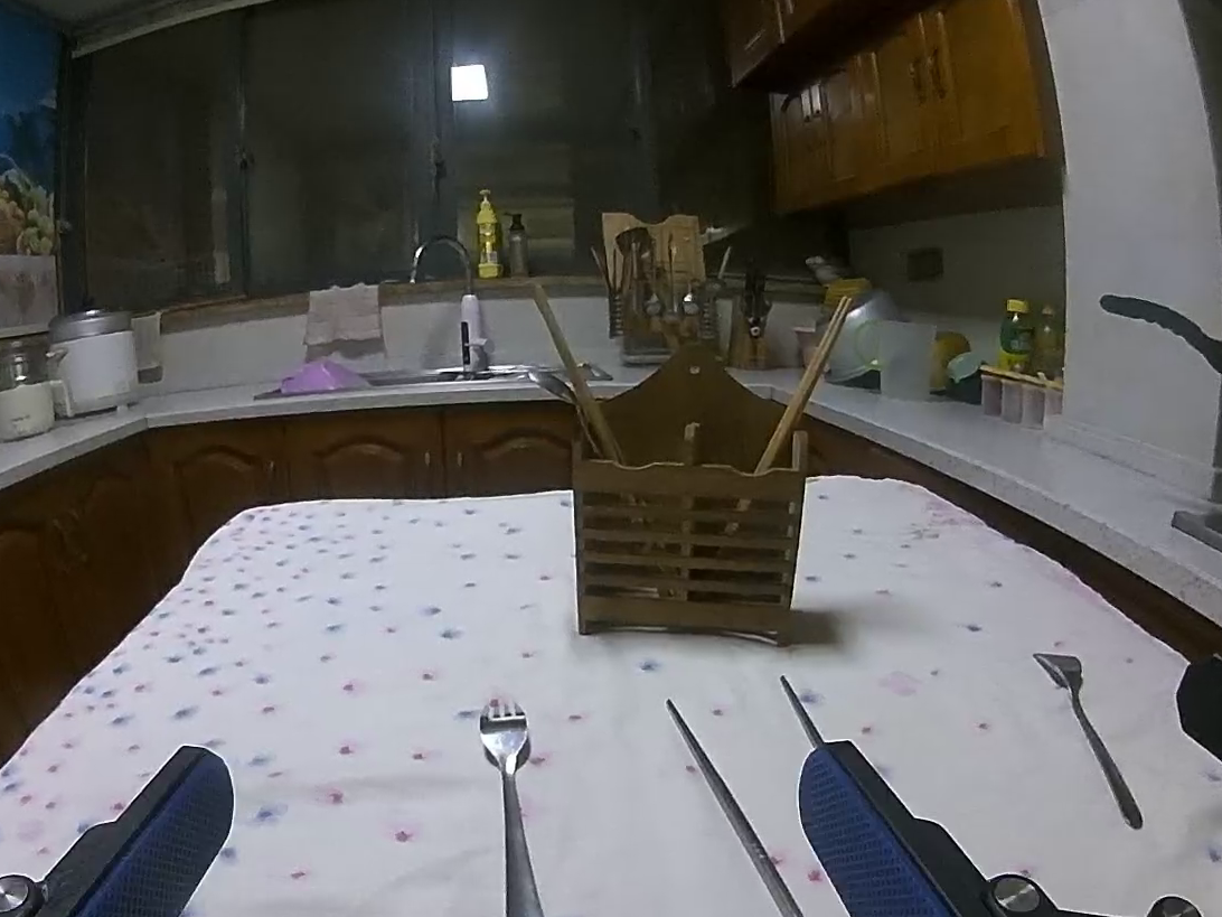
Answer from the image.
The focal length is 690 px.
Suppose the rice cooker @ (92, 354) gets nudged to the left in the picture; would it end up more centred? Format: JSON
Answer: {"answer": "no"}
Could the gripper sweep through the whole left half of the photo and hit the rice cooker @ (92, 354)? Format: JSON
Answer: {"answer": "yes"}
